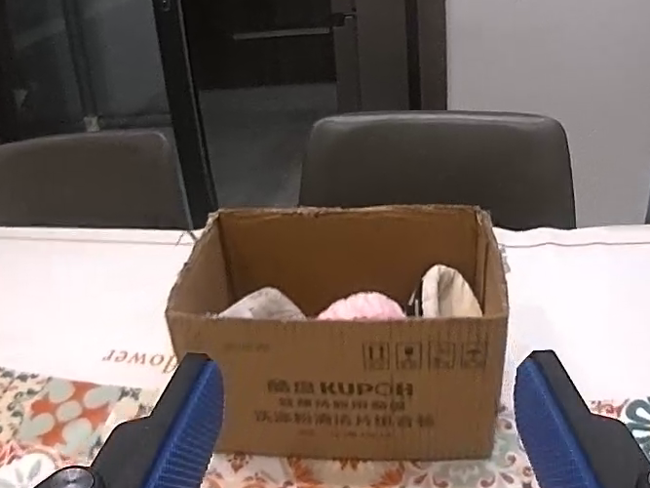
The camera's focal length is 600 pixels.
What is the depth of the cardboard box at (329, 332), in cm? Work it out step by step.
Real size ≈ 22.4 cm
Endpoints: (171, 332), (506, 332)
Size in pixels = 506 - 171 = 335 px
Distance = focal length · real size / size in pixels = 600 · 22.4 / 335 = 40.1 cm
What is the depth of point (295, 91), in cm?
358.8
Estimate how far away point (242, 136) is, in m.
3.051
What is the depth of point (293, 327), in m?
0.379
